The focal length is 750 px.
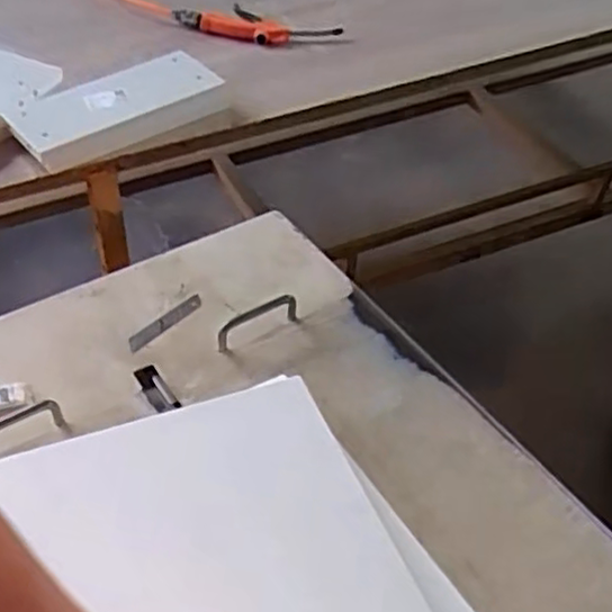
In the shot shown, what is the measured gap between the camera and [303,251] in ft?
2.997

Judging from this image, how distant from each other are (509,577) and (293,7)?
3.834 feet

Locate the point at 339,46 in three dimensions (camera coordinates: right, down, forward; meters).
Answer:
(0.047, -0.429, 1.350)

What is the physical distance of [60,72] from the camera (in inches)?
45.93

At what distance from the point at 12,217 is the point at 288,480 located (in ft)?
4.224

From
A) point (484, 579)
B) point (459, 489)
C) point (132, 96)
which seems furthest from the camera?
point (132, 96)

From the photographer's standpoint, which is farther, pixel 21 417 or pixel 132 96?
pixel 132 96

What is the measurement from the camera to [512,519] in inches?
26.49

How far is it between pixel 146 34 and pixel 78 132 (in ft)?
1.386

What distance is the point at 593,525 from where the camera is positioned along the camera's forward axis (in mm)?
671

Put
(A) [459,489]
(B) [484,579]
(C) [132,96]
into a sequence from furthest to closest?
(C) [132,96] → (A) [459,489] → (B) [484,579]

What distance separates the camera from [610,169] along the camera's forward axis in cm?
190.2

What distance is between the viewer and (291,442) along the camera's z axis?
2.203 feet

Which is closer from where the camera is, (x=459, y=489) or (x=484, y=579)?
(x=484, y=579)

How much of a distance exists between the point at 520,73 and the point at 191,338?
1759 mm

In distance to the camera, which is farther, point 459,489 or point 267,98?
point 267,98

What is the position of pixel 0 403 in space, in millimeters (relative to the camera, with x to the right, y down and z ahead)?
(-304, 97, 711)

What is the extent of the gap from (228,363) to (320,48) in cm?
73.8

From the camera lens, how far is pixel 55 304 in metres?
0.822

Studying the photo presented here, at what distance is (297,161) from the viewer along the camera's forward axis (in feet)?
7.117

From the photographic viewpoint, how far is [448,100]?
218.4 cm

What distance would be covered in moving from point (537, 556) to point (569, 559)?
0.028 meters

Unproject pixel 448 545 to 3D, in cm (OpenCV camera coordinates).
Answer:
(12.1, 21.0, 64.9)
